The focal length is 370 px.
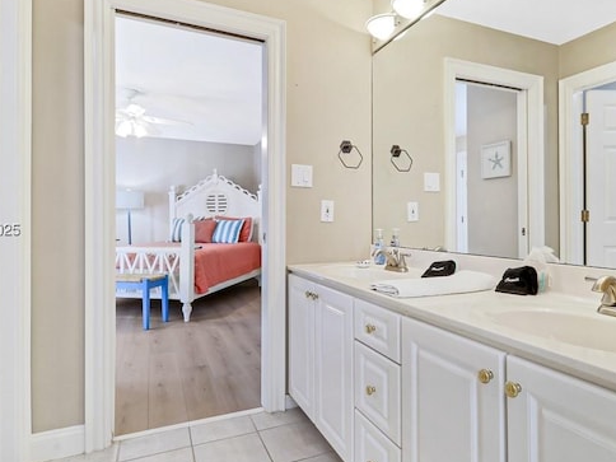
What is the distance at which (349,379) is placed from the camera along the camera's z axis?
4.44ft

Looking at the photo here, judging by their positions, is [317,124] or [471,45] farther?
[317,124]

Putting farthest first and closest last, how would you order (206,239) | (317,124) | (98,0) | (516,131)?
(206,239), (317,124), (98,0), (516,131)

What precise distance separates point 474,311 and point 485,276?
40 centimetres

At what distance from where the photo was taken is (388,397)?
1.12 m

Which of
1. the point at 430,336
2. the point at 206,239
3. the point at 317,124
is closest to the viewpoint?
the point at 430,336

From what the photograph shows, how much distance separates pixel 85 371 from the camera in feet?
5.44

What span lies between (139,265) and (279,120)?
282 centimetres

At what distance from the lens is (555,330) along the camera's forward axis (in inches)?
38.2

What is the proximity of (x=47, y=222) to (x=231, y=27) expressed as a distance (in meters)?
1.24

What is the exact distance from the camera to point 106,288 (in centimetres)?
168

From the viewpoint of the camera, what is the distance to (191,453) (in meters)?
1.64

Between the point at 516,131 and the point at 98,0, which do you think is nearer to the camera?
the point at 516,131

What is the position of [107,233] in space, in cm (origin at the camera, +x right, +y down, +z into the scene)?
(-87, 1, 168)

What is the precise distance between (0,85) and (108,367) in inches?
47.9

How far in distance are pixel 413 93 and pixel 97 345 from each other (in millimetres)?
1931

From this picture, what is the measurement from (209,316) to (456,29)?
138 inches

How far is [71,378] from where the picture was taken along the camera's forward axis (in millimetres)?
1659

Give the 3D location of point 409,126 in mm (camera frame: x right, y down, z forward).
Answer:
(548, -561, 1976)

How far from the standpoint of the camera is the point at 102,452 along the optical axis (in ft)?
5.47

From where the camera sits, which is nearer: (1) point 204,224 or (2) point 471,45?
(2) point 471,45

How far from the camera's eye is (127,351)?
295 cm

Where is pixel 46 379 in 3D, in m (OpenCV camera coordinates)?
(-1.10, 0.63, 1.63)
